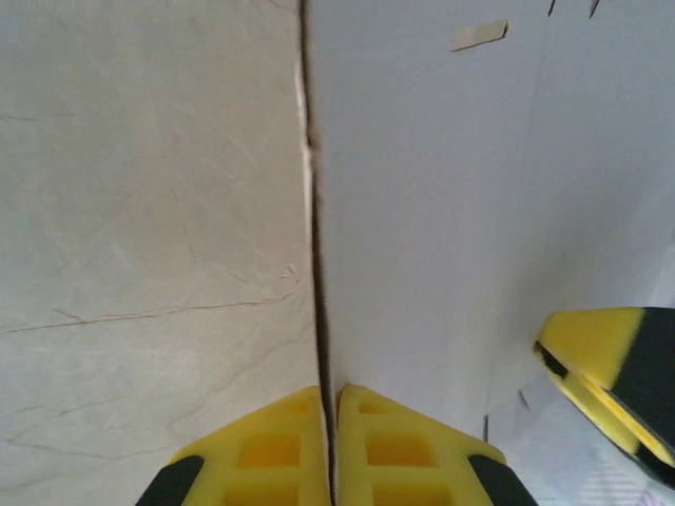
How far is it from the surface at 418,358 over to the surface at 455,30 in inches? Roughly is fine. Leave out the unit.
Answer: 5
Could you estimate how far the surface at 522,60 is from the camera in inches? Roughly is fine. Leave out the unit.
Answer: 6
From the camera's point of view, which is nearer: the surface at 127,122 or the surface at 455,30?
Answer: surface at 127,122
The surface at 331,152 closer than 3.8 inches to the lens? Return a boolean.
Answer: False
